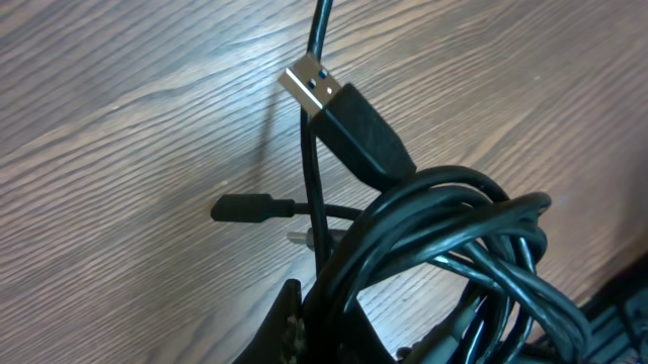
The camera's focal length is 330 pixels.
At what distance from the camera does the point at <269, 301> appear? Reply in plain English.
The point at <269, 301> sits 0.257m from the camera.
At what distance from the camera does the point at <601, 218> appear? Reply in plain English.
The point at <601, 218> sits 0.326m from the camera.
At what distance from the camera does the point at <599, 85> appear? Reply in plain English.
The point at <599, 85> sits 0.311m from the camera.
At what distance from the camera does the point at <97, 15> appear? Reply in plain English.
The point at <97, 15> sits 0.215m from the camera.
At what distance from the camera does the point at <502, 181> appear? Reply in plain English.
The point at <502, 181> sits 0.296m from the camera.
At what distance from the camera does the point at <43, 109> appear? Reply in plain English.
The point at <43, 109> sits 0.212m from the camera.
